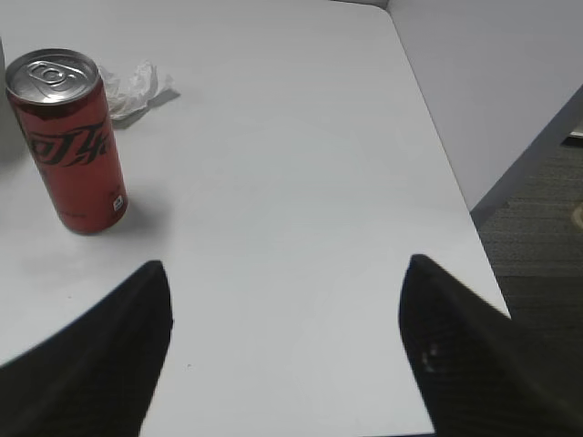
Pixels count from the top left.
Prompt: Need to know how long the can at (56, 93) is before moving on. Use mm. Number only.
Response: 145

